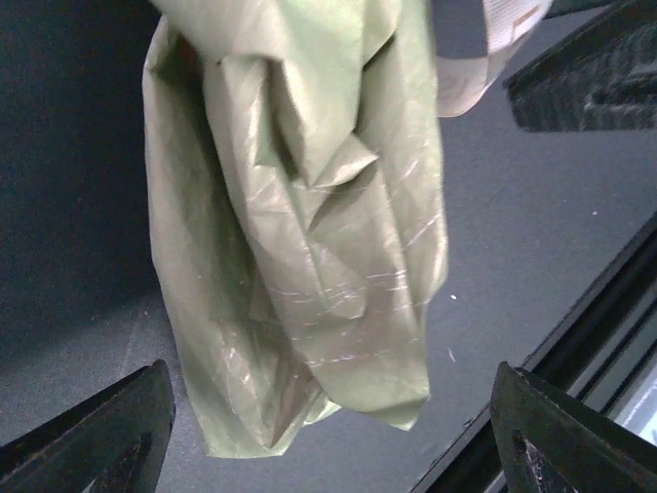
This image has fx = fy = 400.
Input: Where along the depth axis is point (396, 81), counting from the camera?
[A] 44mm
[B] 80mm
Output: B
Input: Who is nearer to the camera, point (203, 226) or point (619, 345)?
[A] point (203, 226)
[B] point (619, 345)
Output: A
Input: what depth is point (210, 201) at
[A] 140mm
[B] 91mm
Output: B
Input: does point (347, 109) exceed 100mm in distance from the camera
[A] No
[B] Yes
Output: A
